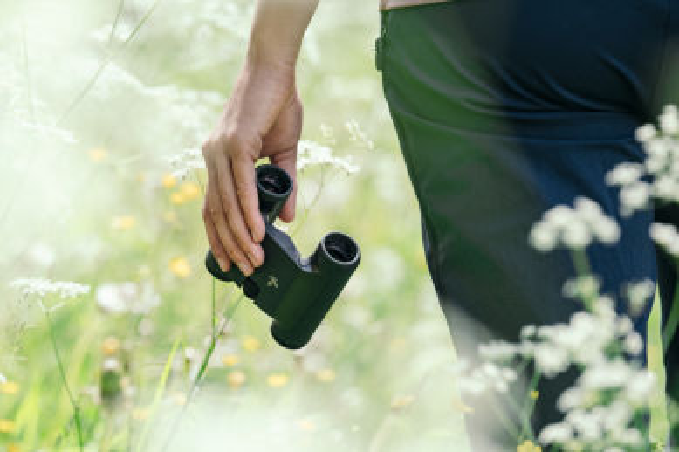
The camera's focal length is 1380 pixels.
> How big is the cow parsley flower seen at x=573, y=227 along its longest side in centimetres?
The maximum extent of the cow parsley flower seen at x=573, y=227 is roughly 4.6 centimetres.
> distance from camera to the cow parsley flower seen at x=573, y=227 in centimetres?
The z-distance from the camera to the cow parsley flower seen at x=573, y=227 is 71.9 centimetres.
